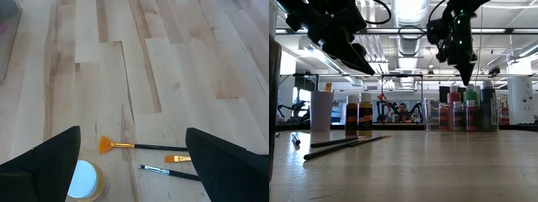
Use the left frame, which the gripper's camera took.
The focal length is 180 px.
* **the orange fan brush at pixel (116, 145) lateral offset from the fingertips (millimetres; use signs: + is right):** -12
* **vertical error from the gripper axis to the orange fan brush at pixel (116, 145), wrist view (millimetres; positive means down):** 83
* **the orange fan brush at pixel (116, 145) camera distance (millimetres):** 246
